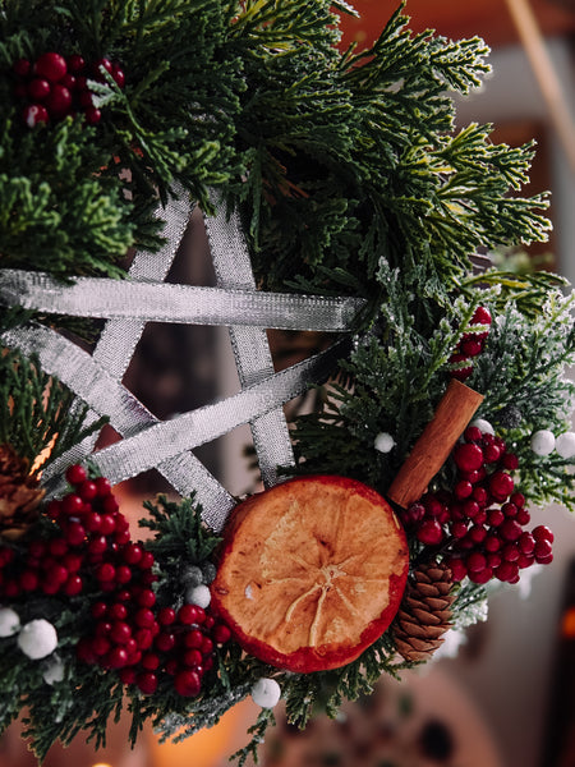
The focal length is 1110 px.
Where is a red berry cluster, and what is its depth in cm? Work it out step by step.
Position in the image: (481, 515)
Edges: (467, 428), (500, 579)
Span in pixels = sqrt((500 - 467)^2 + (579 - 428)^2) = 155 px
Physical span ≈ 5.1 cm
Distance from the camera = focal length * physical span / span in pixels = 1110 * 5.1 / 155 = 36.5 cm
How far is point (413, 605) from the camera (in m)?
0.369
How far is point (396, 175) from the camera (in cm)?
37.0
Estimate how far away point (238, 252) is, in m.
0.364
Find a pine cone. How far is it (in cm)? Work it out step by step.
Position in the image: (424, 612)
Edges: (410, 661), (437, 564)
Span in pixels = sqrt((437 - 410)^2 + (661 - 564)^2) = 101 px
Physical span ≈ 3.3 cm
Distance from the camera = focal length * physical span / span in pixels = 1110 * 3.3 / 101 = 36.3 cm
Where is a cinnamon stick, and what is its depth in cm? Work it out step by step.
Position in the image: (435, 444)
Edges: (398, 505), (468, 386)
Span in pixels = sqrt((468 - 398)^2 + (505 - 386)^2) = 138 px
Physical span ≈ 4.6 cm
Distance from the camera = focal length * physical span / span in pixels = 1110 * 4.6 / 138 = 37.0 cm
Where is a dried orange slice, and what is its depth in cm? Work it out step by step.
Position in the image: (312, 573)
Edges: (245, 650), (376, 494)
Span in pixels = sqrt((376 - 245)^2 + (650 - 494)^2) = 204 px
Physical span ≈ 6.6 cm
Distance from the camera = focal length * physical span / span in pixels = 1110 * 6.6 / 204 = 35.9 cm
